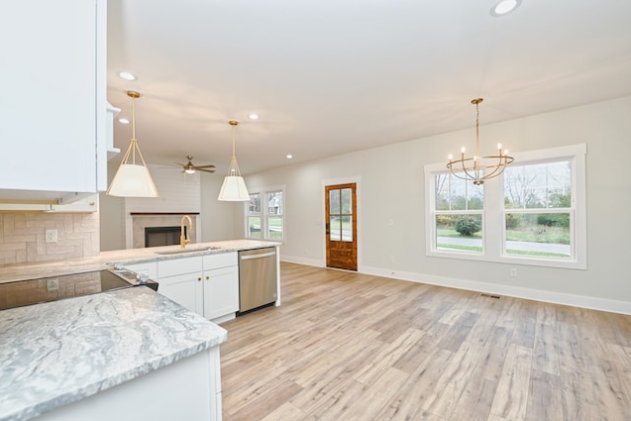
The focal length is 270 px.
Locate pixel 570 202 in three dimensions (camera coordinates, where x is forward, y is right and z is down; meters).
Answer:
(3.56, 3.37, -0.10)

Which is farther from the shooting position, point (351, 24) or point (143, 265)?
point (143, 265)

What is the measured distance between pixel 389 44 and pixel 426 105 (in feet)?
4.59

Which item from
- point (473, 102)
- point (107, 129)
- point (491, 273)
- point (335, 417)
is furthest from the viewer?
point (491, 273)

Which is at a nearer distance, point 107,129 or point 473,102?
point 107,129

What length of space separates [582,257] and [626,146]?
1395 mm

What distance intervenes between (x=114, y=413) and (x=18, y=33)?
3.16ft

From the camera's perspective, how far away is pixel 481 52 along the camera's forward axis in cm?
222

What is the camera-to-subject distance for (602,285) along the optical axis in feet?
10.8

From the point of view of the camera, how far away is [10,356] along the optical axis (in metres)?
0.74

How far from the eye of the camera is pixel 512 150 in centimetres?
386

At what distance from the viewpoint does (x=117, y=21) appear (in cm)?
177

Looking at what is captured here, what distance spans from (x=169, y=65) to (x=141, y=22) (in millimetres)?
510

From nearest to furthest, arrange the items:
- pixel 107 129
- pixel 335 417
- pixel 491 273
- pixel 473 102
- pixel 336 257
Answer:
pixel 107 129
pixel 335 417
pixel 473 102
pixel 491 273
pixel 336 257

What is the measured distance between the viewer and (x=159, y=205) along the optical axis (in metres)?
6.82

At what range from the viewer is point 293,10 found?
1730mm

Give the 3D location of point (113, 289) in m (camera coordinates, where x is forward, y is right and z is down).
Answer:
(1.43, -1.08, 0.42)

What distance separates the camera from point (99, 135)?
73cm

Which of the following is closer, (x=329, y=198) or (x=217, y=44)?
(x=217, y=44)

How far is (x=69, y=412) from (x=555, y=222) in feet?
16.1

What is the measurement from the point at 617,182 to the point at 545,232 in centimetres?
92

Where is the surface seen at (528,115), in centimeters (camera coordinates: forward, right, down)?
(368, 291, -130)

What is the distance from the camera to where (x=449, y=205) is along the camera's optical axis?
4.53 meters
